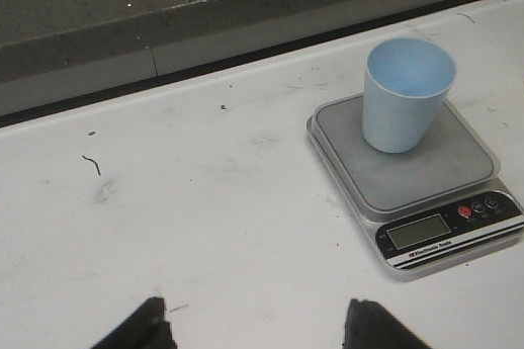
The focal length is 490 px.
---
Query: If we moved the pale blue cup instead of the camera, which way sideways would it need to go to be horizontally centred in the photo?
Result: left
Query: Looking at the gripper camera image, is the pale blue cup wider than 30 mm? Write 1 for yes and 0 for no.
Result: 1
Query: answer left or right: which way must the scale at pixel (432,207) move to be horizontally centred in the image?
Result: left
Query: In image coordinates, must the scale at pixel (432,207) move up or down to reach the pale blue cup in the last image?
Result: up
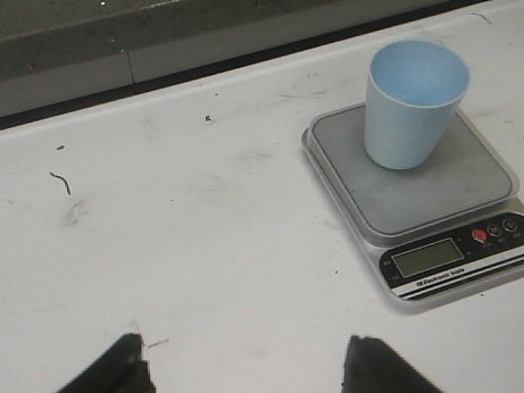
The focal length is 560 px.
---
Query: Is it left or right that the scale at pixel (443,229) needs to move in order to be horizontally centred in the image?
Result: left
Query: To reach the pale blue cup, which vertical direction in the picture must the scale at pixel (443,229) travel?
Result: up
